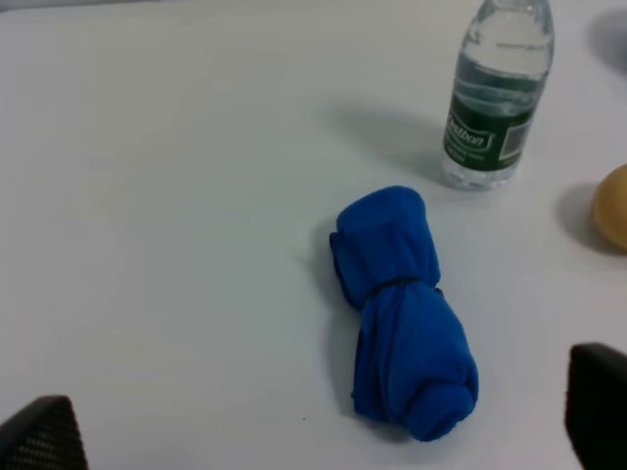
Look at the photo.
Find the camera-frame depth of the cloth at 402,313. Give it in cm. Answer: The estimated depth of the cloth at 402,313 from the camera is 34.9 centimetres.
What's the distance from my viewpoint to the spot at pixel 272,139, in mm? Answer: The spot at pixel 272,139 lies at roughly 525 millimetres from the camera.
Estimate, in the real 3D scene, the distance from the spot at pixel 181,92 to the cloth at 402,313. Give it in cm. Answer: The direct distance between the spot at pixel 181,92 and the cloth at 402,313 works out to 34.1 centimetres.
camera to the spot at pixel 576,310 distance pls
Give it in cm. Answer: From the viewpoint of this photo, the spot at pixel 576,310 is 39.9 centimetres away.
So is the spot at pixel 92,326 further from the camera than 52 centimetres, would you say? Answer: no
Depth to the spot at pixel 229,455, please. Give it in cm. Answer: The spot at pixel 229,455 lies at roughly 34.5 centimetres from the camera.
